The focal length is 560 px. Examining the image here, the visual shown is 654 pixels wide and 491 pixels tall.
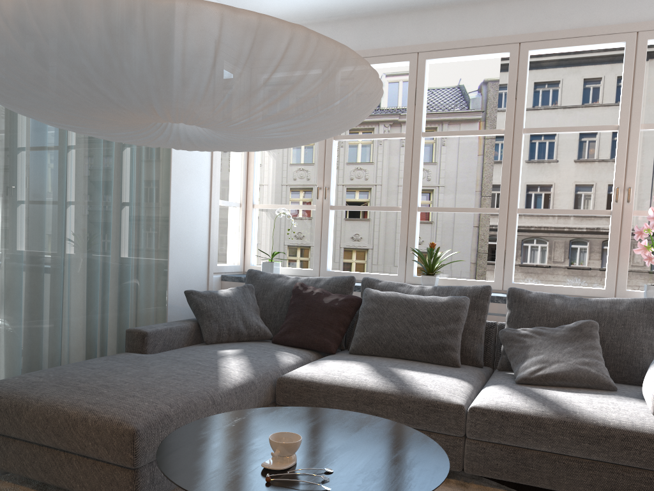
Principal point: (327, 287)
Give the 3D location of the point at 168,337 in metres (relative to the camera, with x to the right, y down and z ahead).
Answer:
(-0.93, 0.29, 3.31)

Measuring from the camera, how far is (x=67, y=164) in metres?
3.01

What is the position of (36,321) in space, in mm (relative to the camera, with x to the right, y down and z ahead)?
(-1496, 174, 2904)

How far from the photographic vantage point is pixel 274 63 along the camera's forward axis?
1.50 meters

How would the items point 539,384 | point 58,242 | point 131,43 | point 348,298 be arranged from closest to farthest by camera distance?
1. point 131,43
2. point 539,384
3. point 58,242
4. point 348,298

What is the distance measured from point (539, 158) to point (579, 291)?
56.2 meters

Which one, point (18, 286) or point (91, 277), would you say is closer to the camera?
point (18, 286)

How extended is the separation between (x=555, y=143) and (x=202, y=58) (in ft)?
192

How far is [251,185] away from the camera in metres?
4.61

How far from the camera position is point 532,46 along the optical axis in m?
3.71

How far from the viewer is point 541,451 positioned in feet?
7.84

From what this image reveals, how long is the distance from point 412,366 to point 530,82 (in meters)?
58.9

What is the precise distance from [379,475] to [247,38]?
46.3 inches

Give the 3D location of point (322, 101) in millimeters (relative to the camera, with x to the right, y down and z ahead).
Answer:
(-15, -572, 1733)

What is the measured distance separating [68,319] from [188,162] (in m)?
1.42

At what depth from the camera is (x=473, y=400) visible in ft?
8.81

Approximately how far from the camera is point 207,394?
2411 millimetres

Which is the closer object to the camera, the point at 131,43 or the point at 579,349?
the point at 131,43

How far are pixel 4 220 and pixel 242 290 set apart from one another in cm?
149

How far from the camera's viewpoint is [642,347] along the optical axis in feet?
9.56

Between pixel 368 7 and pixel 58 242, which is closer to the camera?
pixel 58 242

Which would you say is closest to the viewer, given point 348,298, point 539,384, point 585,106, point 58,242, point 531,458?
point 531,458

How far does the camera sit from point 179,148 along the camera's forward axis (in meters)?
2.33
